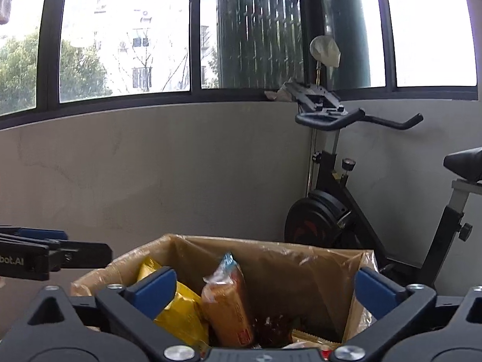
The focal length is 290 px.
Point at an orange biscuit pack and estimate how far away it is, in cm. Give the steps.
Position in the image: (227, 303)
Edges: (200, 306), (245, 298)
Apparent size = √((245 - 200)² + (306 - 298)²) = 46 px
Actual size ≈ 5.0 cm
Depth = focal length · actual size / apparent size = 290 · 5.0 / 46 = 31.5 cm
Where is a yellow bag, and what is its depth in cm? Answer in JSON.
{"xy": [185, 310], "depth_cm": 28.2}
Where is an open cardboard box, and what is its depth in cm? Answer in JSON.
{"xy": [305, 256], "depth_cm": 35.0}
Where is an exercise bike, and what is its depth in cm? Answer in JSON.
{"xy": [362, 223], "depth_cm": 109.5}
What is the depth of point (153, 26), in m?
1.197
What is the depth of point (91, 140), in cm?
102.2
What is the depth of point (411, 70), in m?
1.128
